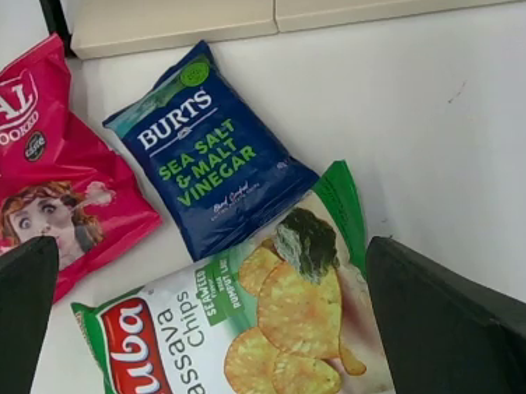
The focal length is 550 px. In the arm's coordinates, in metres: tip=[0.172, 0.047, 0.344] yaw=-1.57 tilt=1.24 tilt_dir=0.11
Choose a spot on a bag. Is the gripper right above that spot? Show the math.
Bag: at (28, 173)
Spot straight below the gripper: (335, 325)
Gap right in the image ≈ -0.295 m
Gap up in the image ≈ 0.162 m
Image right, in the arm's axes = (cos(yaw), sin(yaw)) = (cos(-1.57), sin(-1.57)) = (0.001, -1.000)
Image up, in the arm's axes = (-sin(yaw), cos(yaw)) = (1.000, 0.001)
Move = gap right × image right + gap up × image up = -0.295 × (0.001, -1.000) + 0.162 × (1.000, 0.001) = (0.162, 0.295) m
Target = tip + move = (0.172, 0.047) + (0.162, 0.295) = (0.334, 0.342) m
Length of the move = √(0.162² + 0.295²) = 0.337 m
Lined up (within 0.02 m)? 0.337 ≥ 0.02, so no
